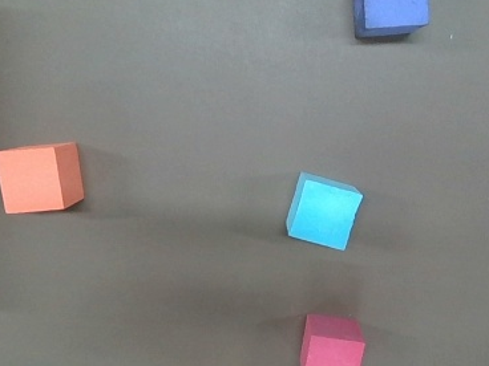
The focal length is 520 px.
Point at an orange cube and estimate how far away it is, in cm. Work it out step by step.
Pixel: (39, 175)
Edge pixels: (0, 184), (80, 172)
Apparent size = √((80 - 0)² + (184 - 172)²) = 81 px
Real size ≈ 7.9 cm
Depth = focal length · real size / apparent size = 520 · 7.9 / 81 = 50.7 cm
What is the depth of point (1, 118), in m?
0.552
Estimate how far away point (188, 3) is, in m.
0.523
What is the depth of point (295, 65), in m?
0.537
